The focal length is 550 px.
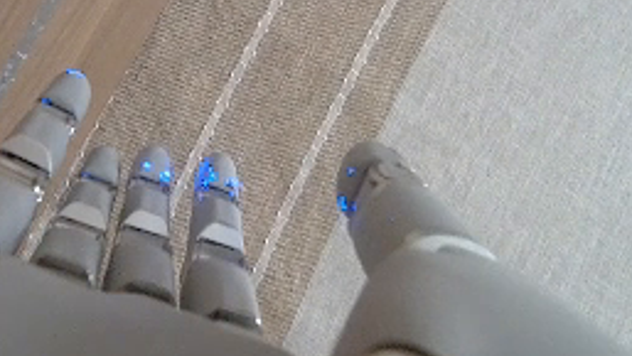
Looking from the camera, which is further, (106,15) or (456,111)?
(456,111)

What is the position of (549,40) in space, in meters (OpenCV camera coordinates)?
(0.246, -0.142, 0.681)

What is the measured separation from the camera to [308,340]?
1.865 ft

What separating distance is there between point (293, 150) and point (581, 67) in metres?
0.339

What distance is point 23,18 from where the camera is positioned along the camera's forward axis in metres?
0.243

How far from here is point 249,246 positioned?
558mm

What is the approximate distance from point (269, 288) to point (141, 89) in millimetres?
227

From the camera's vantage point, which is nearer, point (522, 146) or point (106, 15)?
point (106, 15)

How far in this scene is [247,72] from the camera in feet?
1.874

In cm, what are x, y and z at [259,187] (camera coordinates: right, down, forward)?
(-6.2, 0.9, 56.6)

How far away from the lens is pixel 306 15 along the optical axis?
0.597m

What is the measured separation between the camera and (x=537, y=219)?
657mm

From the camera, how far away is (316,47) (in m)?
0.598

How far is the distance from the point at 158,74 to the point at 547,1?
441 mm

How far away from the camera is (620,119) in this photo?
0.698 meters

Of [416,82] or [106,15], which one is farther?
[416,82]

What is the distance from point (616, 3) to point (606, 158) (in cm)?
16.5

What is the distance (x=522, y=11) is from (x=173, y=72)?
0.395 meters

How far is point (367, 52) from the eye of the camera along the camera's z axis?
0.615 metres

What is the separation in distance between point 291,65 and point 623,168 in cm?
38.1

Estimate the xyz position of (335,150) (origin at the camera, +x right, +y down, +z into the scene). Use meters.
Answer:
(0.015, -0.027, 0.595)
